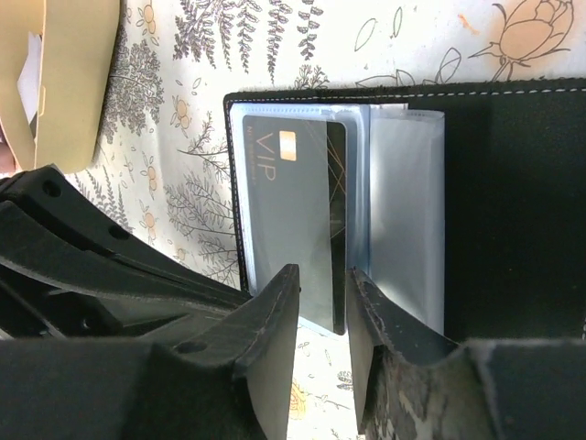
Seen from the camera, the spot at pixel 180,289 lies at a depth of 0.182 m.
The image puts the spot at pixel 306,203 at a depth of 0.154 m.
For the spot at pixel 62,90 versus the spot at pixel 402,251, the deeper object is the spot at pixel 62,90.
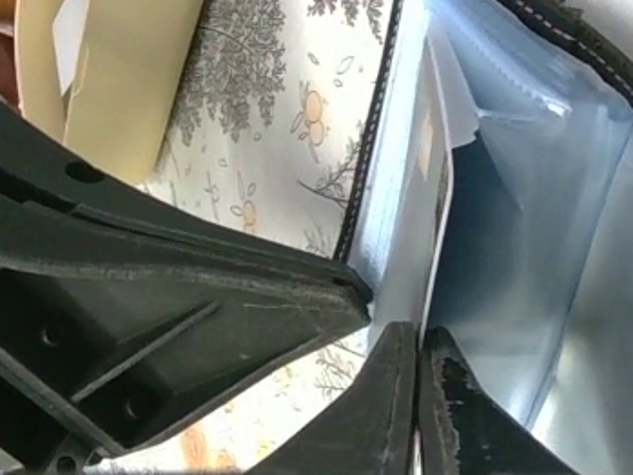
Seen from the camera, the spot at pixel 389,448 lies at a depth of 0.086 m.
The image puts the spot at pixel 0,232 at a depth of 0.189 m.
For the spot at pixel 583,430 versus the spot at pixel 298,374, the deeper object is the spot at pixel 298,374.
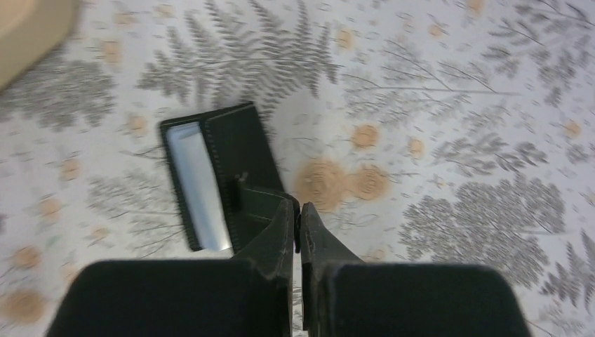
Seen from the camera, the spot at pixel 88,123 lies at a depth of 0.232 m.
The image puts the spot at pixel 572,276 at a depth of 0.275 m.
For the spot at pixel 527,36 versus the spot at pixel 286,229, the deeper object is the spot at pixel 527,36.
